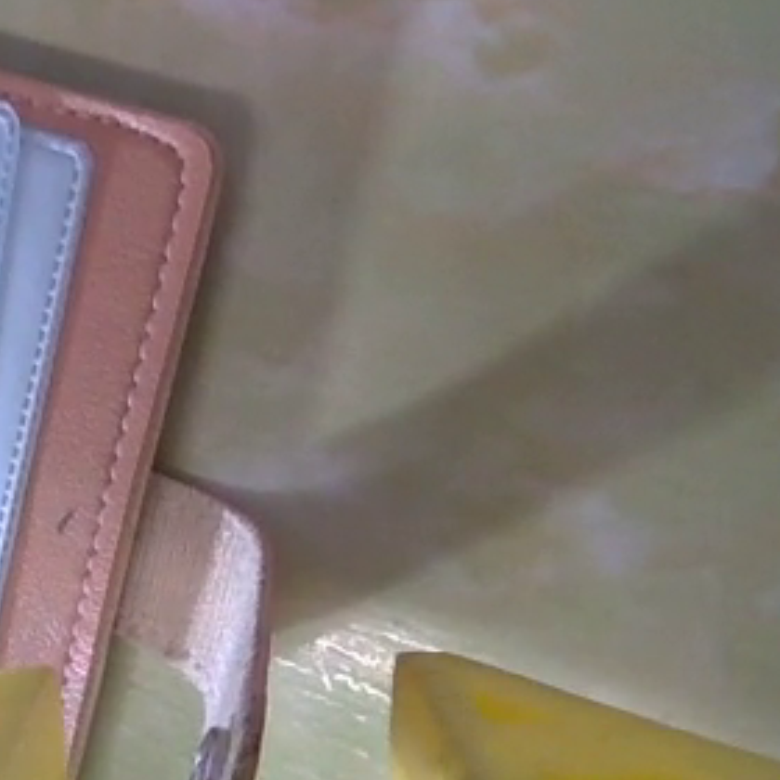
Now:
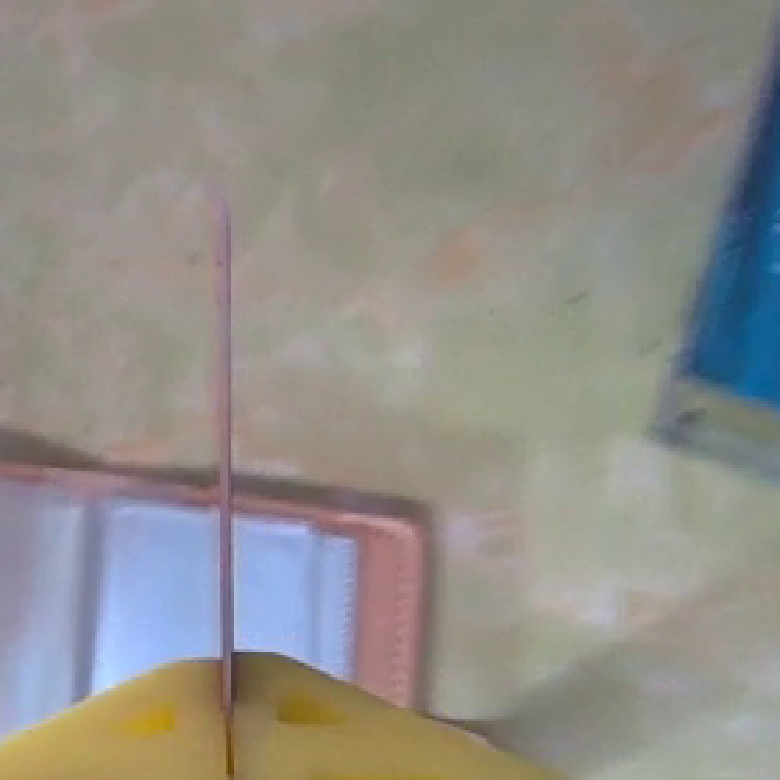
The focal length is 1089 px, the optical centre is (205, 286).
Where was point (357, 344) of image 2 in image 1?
out of view
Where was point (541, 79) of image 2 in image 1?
out of view
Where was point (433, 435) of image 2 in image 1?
out of view
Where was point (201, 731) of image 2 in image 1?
on the gripper
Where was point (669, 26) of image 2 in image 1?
out of view
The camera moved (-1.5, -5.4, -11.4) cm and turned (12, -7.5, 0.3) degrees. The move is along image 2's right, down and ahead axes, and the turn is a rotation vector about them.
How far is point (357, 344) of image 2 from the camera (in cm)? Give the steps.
Same point in image 1: out of view, so can't triangulate
Depth by eye ≈ 24.2 cm
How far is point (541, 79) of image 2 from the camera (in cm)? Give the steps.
Same point in image 1: out of view, so can't triangulate
Depth by eye ≈ 22.5 cm
